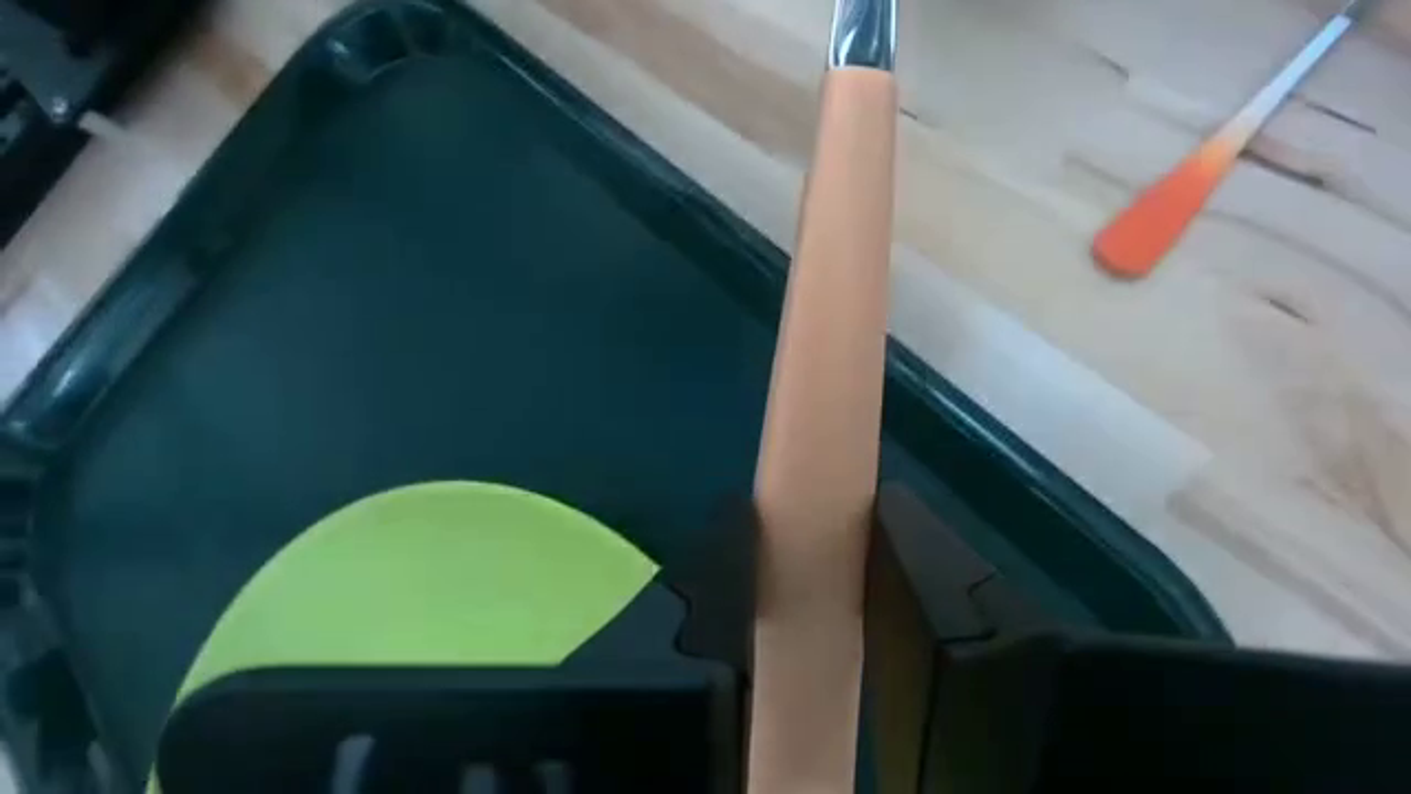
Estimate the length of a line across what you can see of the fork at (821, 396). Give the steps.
True span ≈ 1.7 cm
Opposite edges: (768, 392), (882, 401)
Span in pixels = sqrt((882 - 768)^2 + (401 - 392)^2) = 114 px
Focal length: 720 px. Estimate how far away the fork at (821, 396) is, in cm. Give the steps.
Distance from the camera = focal length * true span / span in pixels = 720 * 1.7 / 114 = 10.7 cm
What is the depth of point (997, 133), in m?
0.237
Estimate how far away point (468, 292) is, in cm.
29.4
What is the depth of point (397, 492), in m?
0.252
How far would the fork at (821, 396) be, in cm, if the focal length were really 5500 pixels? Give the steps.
Distance from the camera = focal length * true span / span in pixels = 5500 * 1.7 / 114 = 82.0 cm
